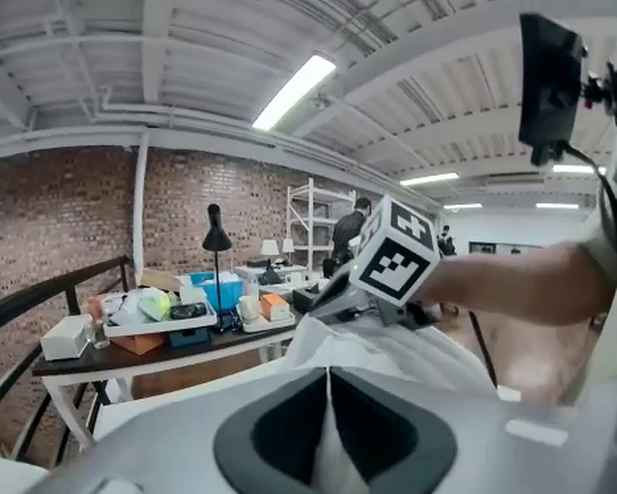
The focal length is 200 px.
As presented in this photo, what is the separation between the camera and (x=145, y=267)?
2.130 meters

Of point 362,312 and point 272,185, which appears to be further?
point 272,185

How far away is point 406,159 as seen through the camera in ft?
13.021

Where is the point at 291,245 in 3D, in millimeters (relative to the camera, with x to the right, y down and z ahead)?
(-231, -29, 2693)

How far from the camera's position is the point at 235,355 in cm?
172.0

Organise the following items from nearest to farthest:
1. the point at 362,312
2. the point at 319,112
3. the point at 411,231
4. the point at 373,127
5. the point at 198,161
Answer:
the point at 411,231
the point at 362,312
the point at 319,112
the point at 198,161
the point at 373,127

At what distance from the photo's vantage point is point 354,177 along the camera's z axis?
13.641 ft

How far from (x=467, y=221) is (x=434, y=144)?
3962mm

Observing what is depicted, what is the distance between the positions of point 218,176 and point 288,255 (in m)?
1.541

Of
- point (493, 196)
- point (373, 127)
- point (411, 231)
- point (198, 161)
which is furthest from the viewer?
point (493, 196)

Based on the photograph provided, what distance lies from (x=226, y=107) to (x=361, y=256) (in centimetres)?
317.1

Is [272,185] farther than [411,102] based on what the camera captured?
Yes

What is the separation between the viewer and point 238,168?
2.837 metres

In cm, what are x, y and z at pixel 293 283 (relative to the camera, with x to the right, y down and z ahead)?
(-11.1, 27.3, 149.0)

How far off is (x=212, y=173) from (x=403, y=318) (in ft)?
9.954

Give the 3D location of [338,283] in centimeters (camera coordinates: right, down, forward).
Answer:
(4.4, 5.3, 28.5)

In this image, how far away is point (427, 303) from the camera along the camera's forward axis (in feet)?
0.695

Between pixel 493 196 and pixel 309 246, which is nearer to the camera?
pixel 309 246

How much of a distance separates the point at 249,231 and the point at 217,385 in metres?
2.688

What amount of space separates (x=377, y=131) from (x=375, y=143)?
0.378 m

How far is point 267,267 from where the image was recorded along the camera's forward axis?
2.304 meters

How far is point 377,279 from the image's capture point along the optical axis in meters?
0.177

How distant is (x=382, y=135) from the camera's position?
10.385ft
